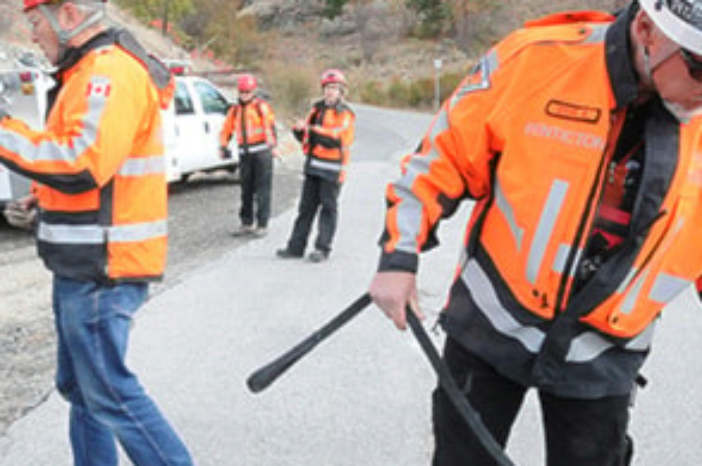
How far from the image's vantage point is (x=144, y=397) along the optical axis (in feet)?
9.28

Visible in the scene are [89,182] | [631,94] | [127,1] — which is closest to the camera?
[631,94]

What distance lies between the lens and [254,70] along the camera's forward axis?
134 ft

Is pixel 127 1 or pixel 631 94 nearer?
pixel 631 94

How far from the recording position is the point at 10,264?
7820 mm

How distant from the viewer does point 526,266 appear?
194cm

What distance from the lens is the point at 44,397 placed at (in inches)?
165

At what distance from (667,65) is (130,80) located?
69.3 inches

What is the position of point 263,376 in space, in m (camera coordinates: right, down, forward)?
(-0.27, 0.44, 2.19)

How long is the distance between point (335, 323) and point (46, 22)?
5.22 feet

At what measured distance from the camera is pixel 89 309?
8.90 ft

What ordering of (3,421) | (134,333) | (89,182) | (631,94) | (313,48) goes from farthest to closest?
(313,48)
(134,333)
(3,421)
(89,182)
(631,94)

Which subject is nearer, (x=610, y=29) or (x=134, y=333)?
(x=610, y=29)

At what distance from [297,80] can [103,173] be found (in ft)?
91.3

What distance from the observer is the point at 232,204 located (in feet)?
40.2

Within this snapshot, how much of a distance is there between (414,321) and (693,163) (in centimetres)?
79

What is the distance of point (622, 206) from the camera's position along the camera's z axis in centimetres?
195

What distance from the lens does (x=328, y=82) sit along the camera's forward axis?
8.84 m

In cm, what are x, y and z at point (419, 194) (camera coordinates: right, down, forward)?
(18, -10, 201)

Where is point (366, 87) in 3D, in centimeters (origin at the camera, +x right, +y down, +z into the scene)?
(77, -876, 4499)

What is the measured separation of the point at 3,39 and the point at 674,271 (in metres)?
26.2

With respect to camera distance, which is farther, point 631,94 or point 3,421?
point 3,421

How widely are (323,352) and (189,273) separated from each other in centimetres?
274
